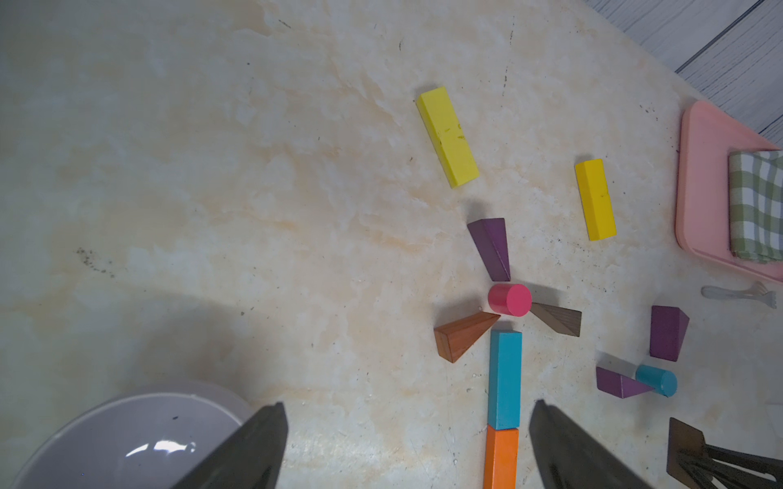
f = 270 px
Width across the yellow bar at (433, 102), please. 0.032 meters
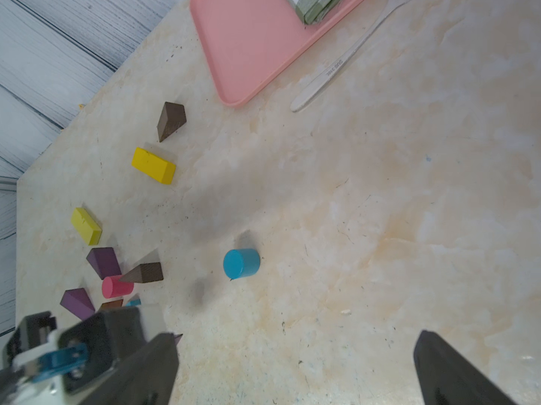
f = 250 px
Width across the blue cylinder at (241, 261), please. 0.027 meters
